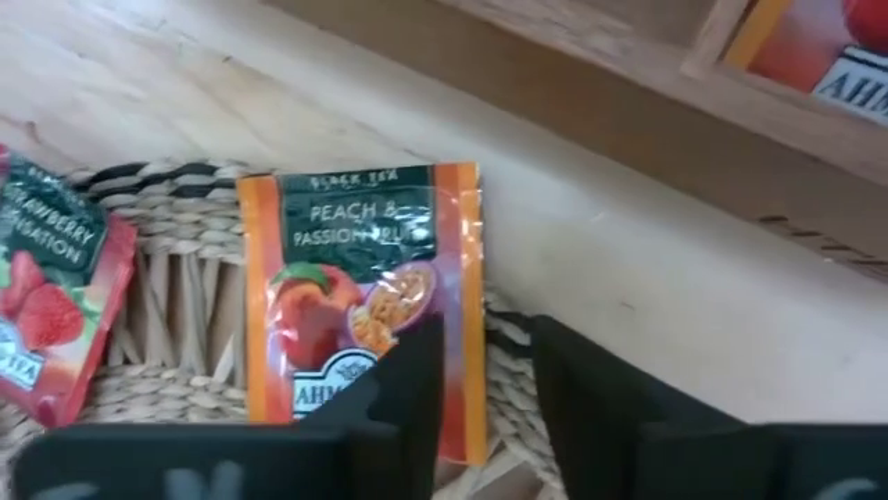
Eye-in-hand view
The horizontal direction the orange peach tea sachet near (365,236) must move in the image to reach the red strawberry sachet near (65,242) is left.
Gripper direction (vertical, image) to get away from the red strawberry sachet near (65,242): down.
